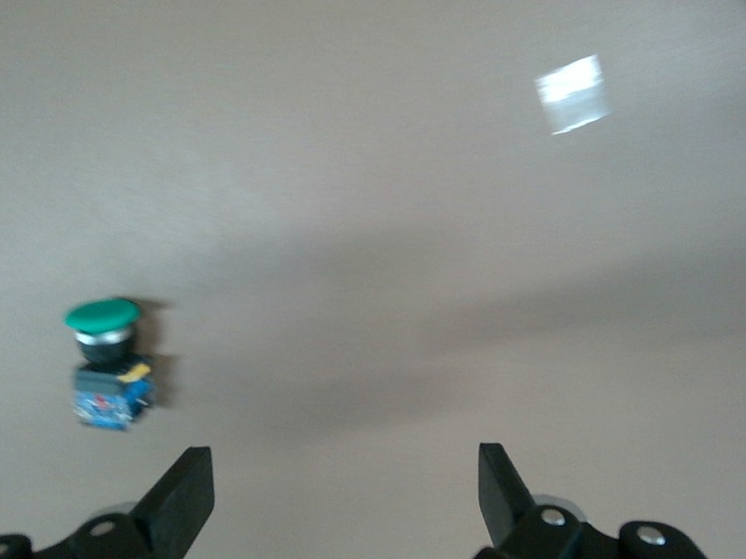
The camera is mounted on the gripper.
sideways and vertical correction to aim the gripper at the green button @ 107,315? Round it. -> 6 in left; 1 in up.
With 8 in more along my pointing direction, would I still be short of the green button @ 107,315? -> No.
